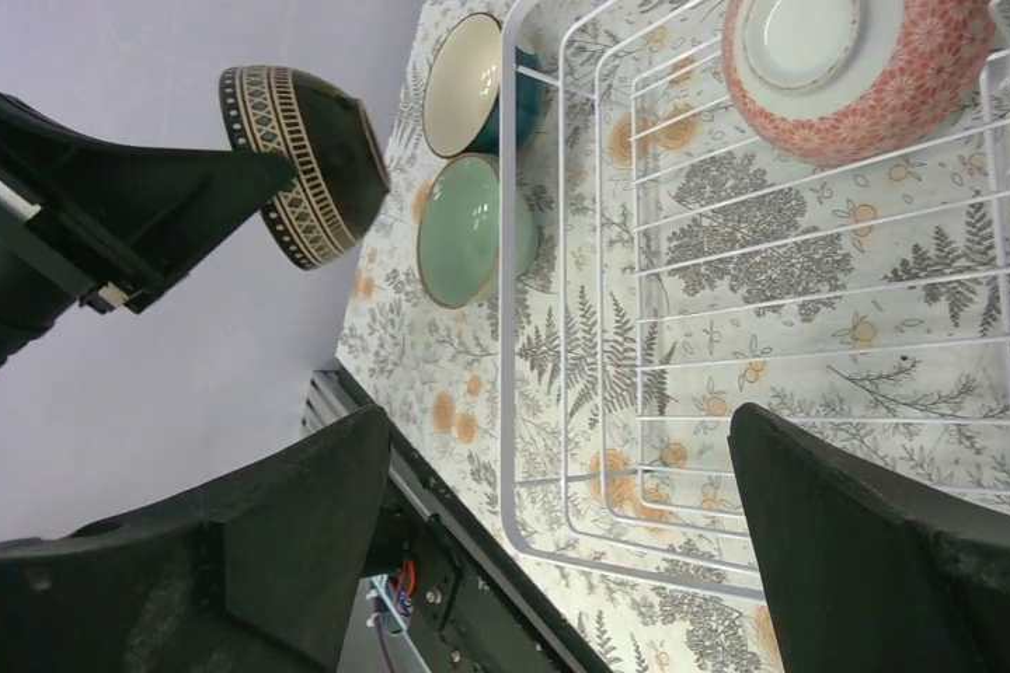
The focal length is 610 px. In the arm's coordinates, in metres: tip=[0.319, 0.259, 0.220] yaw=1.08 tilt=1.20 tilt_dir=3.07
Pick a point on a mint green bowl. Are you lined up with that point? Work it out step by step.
Mint green bowl: at (469, 232)
Spot straight below the gripper: (883, 421)
Gap right in the picture ≈ -0.296 m
Gap up in the picture ≈ 0.161 m
Picture right, in the arm's axes = (cos(yaw), sin(yaw)) = (cos(1.08), sin(1.08)) = (0.471, 0.882)
Picture up, in the arm's axes = (-sin(yaw), cos(yaw)) = (-0.882, 0.471)
Move = gap right * picture right + gap up * picture up = -0.296 * (0.471, 0.882) + 0.161 * (-0.882, 0.471) = (-0.281, -0.185) m
Target = tip + move = (0.319, 0.259) + (-0.281, -0.185) = (0.038, 0.074) m
Length of the move = sqrt((-0.281)^2 + (-0.185)^2) = 0.336 m
Lined up (within 0.02 m)? 0.336 >= 0.02, so no
